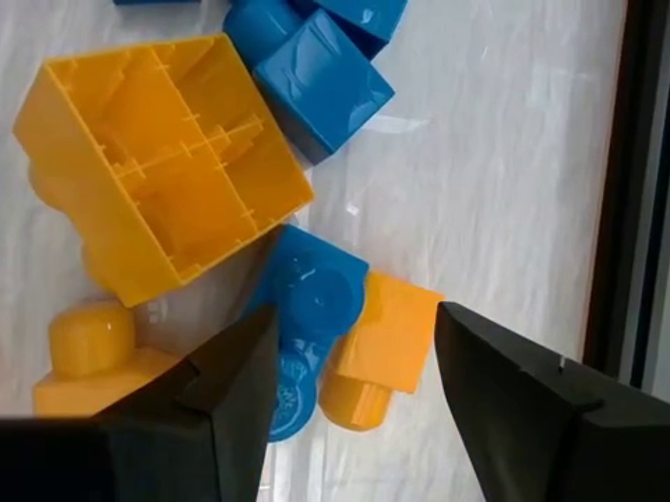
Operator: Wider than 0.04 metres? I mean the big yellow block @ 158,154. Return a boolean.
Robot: true
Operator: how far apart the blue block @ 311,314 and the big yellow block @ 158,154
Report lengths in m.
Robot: 0.064 metres
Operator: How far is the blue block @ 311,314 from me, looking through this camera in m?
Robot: 0.134 metres
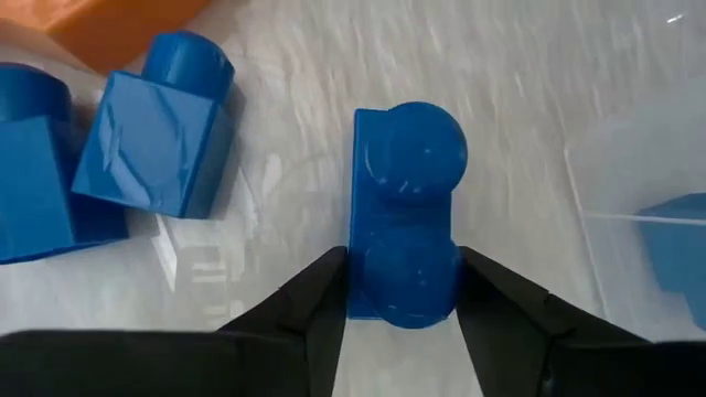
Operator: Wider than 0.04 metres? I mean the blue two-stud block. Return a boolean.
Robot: false
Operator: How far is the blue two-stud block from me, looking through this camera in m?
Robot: 0.098 metres
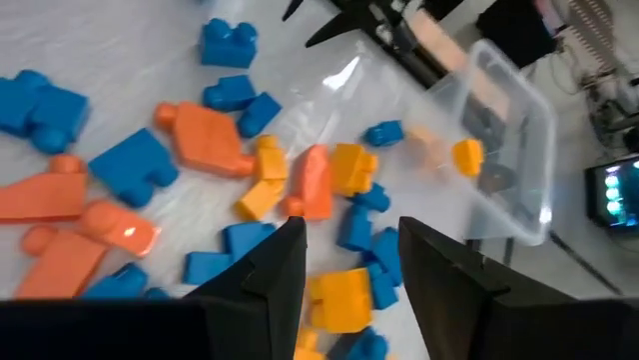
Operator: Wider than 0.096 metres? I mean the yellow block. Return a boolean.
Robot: false
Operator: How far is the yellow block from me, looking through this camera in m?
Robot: 0.362 metres
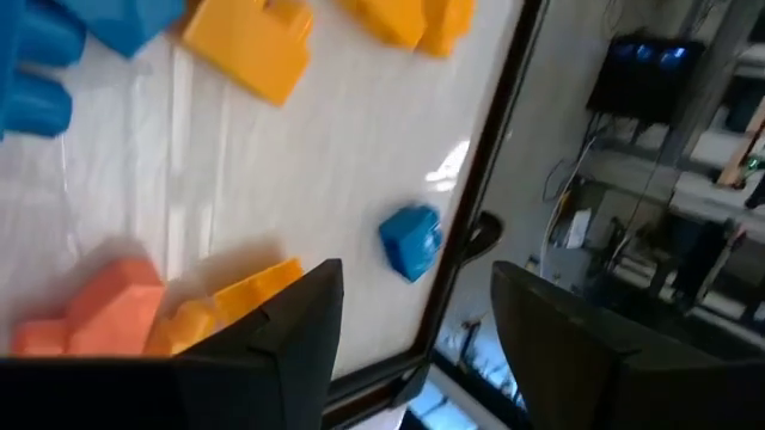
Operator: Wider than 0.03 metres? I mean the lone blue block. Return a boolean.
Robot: true
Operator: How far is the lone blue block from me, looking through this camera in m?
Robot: 0.368 metres
